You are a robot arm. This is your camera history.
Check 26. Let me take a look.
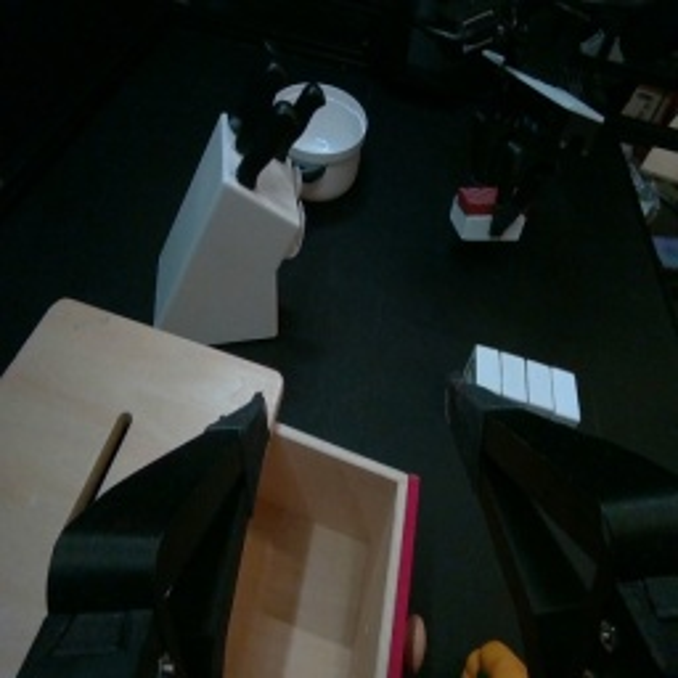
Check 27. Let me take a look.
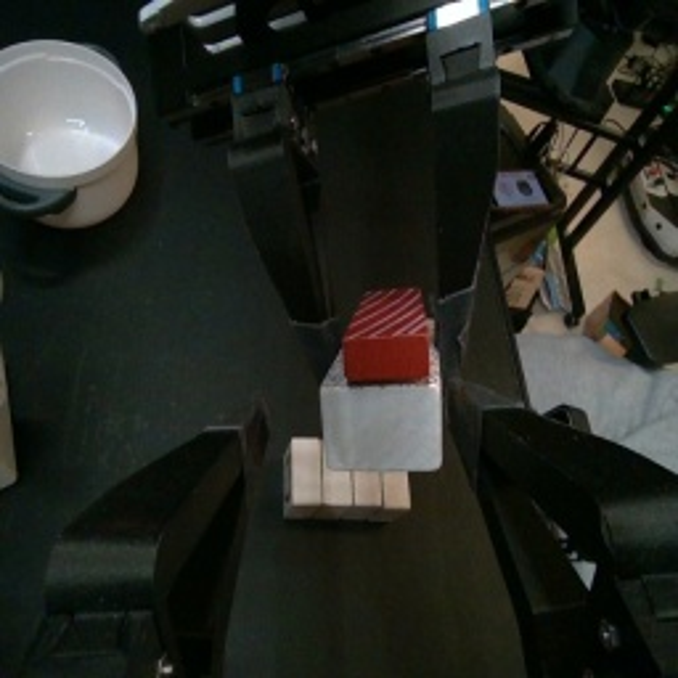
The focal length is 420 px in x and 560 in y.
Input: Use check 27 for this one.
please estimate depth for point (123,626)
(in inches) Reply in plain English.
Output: The image puts point (123,626) at a depth of 2.7 inches.
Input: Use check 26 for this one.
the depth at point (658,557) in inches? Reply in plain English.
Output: Looking through the camera, point (658,557) is about 2.8 inches away.
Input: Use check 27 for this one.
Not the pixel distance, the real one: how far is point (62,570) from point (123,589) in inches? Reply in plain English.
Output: The estimated distance from point (123,589) to point (62,570) is 0.4 inches.
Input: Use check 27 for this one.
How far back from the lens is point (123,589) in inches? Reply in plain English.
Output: Along the camera's viewing axis, point (123,589) is 2.7 inches out.
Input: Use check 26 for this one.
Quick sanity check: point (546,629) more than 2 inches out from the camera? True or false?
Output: true
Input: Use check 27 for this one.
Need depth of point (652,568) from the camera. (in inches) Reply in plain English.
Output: Relative to the camera, point (652,568) sits at a depth of 2.8 inches.
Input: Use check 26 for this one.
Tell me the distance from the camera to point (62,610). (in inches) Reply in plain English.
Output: From where the picture was taken, point (62,610) is about 2.7 inches away.
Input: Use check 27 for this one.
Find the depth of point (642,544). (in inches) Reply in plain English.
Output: From where the picture was taken, point (642,544) is about 2.8 inches away.
